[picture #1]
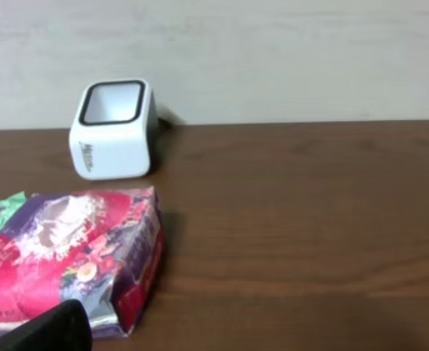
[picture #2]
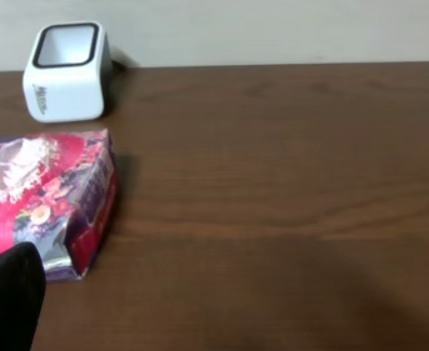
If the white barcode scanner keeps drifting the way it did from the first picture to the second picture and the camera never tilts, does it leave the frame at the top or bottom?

top

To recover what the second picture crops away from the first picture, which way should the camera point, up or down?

up

